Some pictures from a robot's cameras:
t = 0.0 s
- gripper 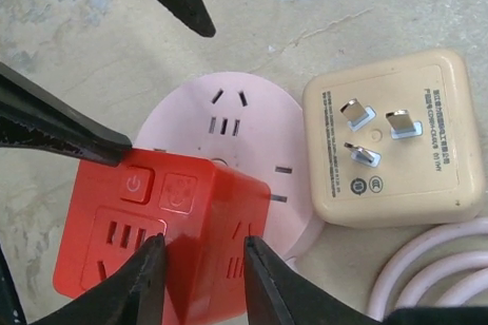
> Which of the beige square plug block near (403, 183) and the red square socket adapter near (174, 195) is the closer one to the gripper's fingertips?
the red square socket adapter
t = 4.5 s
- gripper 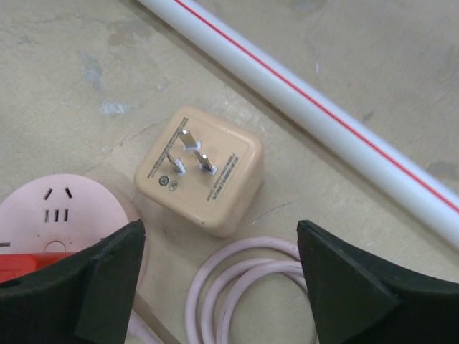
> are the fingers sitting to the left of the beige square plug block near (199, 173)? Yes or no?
no
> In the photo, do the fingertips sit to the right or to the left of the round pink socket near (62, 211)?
right
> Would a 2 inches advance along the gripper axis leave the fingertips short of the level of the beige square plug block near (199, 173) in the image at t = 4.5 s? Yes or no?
no
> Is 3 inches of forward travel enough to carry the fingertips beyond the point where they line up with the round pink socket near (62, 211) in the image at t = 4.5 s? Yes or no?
yes
